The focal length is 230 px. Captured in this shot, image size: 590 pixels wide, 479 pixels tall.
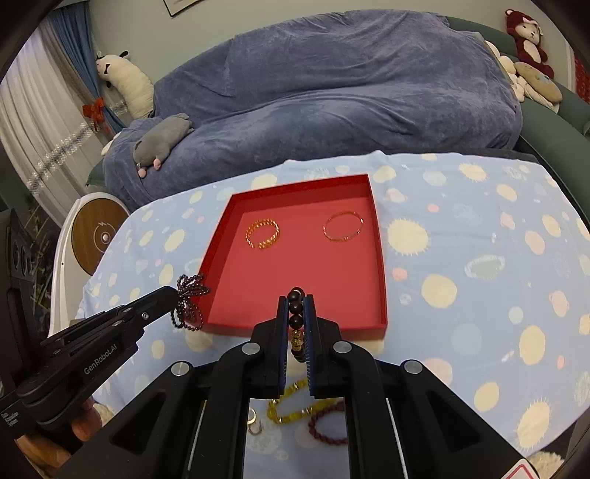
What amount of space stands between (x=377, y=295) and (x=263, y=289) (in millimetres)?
152

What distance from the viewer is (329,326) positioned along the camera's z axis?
0.09 m

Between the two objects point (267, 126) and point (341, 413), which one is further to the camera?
point (267, 126)

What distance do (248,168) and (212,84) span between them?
0.79 m

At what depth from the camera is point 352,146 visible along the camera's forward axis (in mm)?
814

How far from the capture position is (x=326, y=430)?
0.585ft

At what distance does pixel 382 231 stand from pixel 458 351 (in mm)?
194

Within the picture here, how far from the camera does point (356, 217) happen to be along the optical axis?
1.129 ft

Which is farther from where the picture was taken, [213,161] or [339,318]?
[213,161]

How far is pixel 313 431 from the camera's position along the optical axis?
181 millimetres

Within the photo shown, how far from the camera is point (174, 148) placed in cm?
104.9

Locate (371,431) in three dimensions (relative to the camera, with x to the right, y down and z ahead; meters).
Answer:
(0.018, 0.045, 0.040)

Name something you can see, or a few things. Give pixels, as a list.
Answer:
- maroon bracelet [326, 424]
- black bead bracelet [296, 308]

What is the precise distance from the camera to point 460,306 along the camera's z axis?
0.699 feet

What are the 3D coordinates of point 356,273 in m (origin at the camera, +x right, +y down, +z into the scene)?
(0.077, 0.033, 0.285)

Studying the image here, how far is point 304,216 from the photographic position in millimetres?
377

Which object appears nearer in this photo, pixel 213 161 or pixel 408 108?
pixel 408 108

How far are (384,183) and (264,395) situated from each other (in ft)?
1.24
